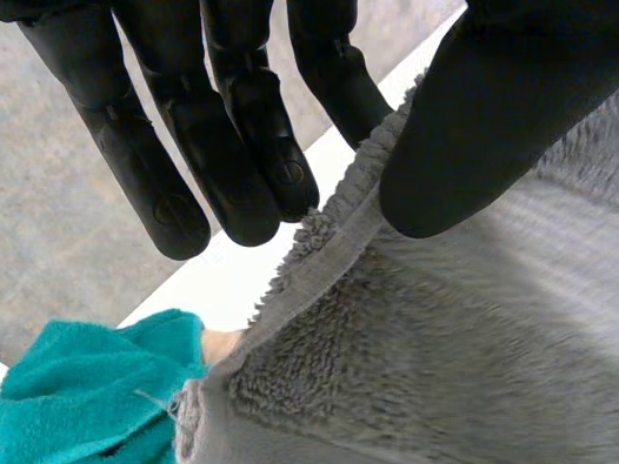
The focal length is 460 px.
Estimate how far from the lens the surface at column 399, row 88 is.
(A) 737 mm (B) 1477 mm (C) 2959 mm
A
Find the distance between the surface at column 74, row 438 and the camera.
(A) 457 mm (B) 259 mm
B
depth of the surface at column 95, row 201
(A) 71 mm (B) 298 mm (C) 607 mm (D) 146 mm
C
